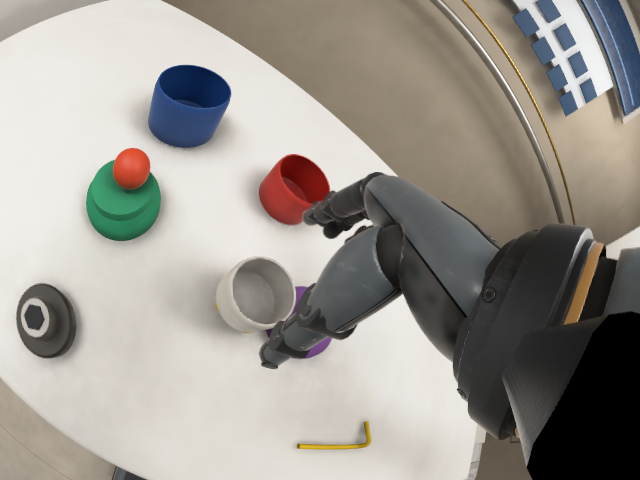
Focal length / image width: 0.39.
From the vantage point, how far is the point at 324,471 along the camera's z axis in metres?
0.241

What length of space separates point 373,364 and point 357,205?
335mm

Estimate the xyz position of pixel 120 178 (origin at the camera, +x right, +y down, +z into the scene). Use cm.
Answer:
(-19.8, -6.1, 18.4)

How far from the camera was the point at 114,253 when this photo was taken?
0.690 ft

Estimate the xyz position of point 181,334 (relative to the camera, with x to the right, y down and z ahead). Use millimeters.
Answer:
(-152, 104, 229)

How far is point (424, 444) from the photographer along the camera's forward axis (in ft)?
1.203

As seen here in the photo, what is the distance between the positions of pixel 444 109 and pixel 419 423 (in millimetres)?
1704

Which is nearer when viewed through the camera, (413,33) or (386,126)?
(413,33)

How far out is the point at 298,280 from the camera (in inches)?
14.05

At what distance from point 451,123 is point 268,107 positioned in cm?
146.6

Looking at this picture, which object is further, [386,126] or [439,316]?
[386,126]

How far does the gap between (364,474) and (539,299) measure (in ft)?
1.440

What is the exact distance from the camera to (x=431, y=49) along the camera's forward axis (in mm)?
1084

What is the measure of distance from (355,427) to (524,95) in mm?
1942

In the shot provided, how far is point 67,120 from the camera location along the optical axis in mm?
194

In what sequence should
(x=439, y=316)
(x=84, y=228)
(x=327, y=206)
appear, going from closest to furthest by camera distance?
(x=439, y=316), (x=327, y=206), (x=84, y=228)

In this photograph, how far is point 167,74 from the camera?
26.2 cm

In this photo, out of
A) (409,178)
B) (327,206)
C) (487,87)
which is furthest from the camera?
(409,178)

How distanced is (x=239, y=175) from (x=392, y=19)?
148.9 cm

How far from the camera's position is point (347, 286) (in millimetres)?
91

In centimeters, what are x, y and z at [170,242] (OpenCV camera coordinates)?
(-18.0, 0.3, 26.1)

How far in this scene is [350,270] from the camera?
9.0 centimetres

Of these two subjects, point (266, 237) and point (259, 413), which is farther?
point (266, 237)
